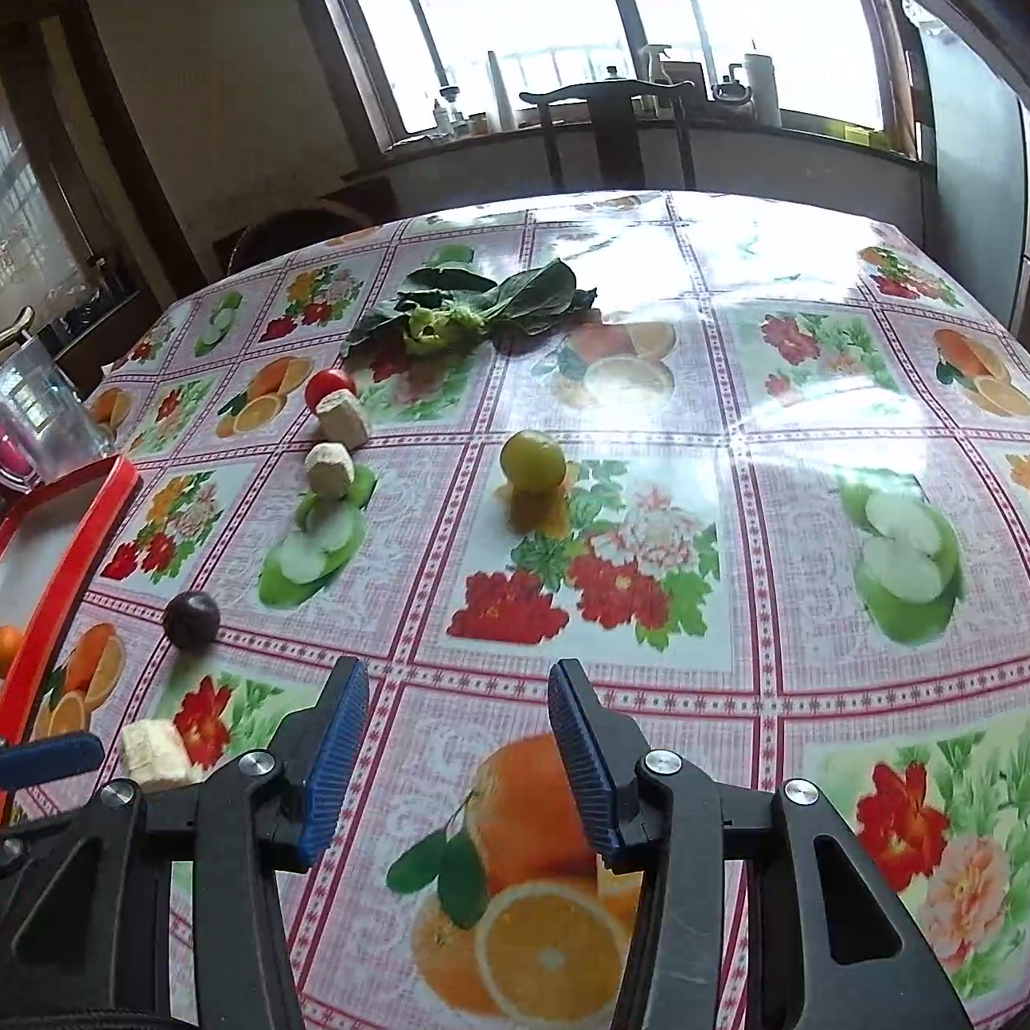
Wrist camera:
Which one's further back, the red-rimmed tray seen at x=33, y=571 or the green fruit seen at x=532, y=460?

red-rimmed tray

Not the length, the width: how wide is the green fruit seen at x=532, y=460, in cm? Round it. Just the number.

3

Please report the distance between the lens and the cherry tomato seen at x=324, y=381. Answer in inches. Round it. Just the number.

10

